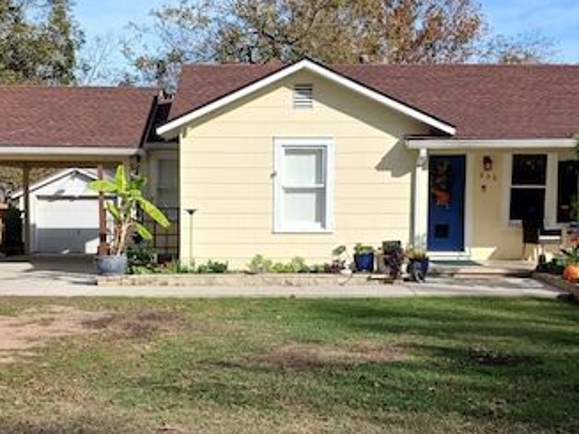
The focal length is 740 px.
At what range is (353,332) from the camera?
8.53 m

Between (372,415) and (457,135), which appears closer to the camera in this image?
(372,415)

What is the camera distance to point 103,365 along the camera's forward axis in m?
6.65

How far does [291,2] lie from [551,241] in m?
17.1

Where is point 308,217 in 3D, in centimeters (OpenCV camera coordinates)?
(38, 0, 1462)

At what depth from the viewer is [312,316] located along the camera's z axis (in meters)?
9.71

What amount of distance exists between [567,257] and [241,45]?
1902cm

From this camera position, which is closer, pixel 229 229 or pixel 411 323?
pixel 411 323

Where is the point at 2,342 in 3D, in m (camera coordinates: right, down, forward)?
(-3.08, 1.35, 7.81)

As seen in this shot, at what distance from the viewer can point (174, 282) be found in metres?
13.2

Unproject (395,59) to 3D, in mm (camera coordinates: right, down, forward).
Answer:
(4425, -6570, 31352)

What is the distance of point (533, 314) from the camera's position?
32.9 ft

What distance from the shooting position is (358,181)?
572 inches

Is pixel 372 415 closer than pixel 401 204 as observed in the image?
Yes

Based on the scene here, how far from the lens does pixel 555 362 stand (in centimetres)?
697

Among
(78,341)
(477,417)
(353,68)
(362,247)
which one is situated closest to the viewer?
(477,417)

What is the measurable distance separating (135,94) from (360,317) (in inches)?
483

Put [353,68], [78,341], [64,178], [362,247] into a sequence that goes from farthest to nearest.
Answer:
1. [64,178]
2. [353,68]
3. [362,247]
4. [78,341]

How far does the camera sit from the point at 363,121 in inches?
572

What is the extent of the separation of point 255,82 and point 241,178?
1.85 meters

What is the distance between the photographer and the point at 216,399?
553cm

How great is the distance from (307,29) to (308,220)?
15.9 m

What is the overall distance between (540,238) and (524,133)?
2.15m
